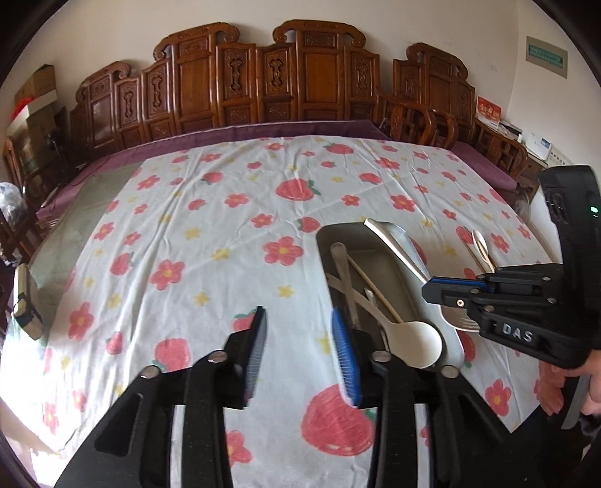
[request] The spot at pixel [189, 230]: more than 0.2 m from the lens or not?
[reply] Yes
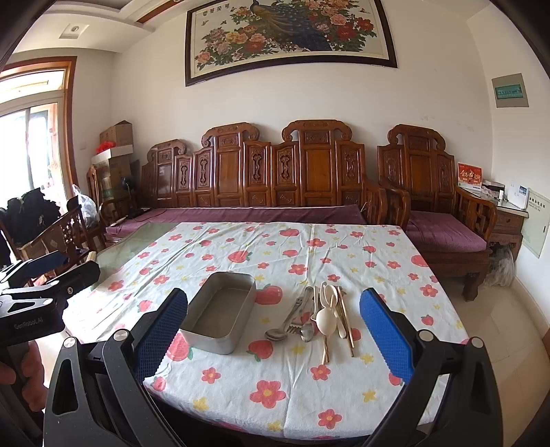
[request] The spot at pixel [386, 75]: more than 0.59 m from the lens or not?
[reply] Yes
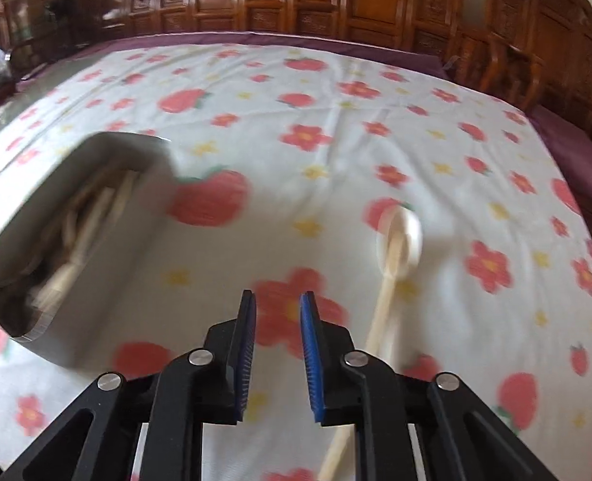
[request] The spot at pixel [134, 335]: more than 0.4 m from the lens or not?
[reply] No
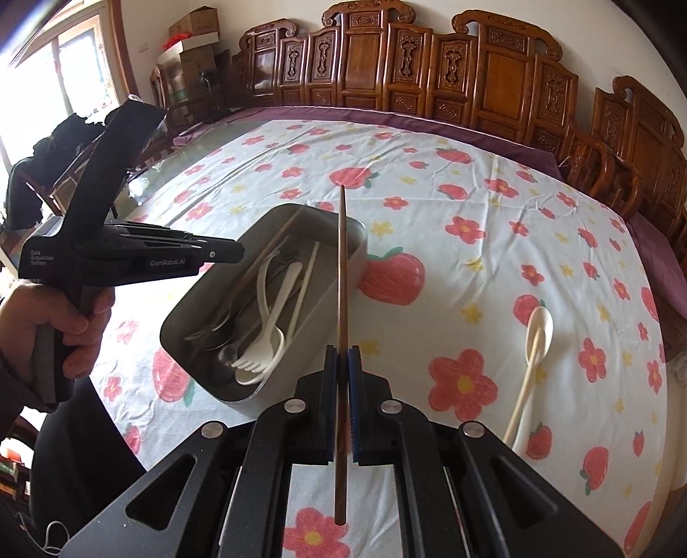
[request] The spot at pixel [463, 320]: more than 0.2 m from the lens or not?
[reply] Yes
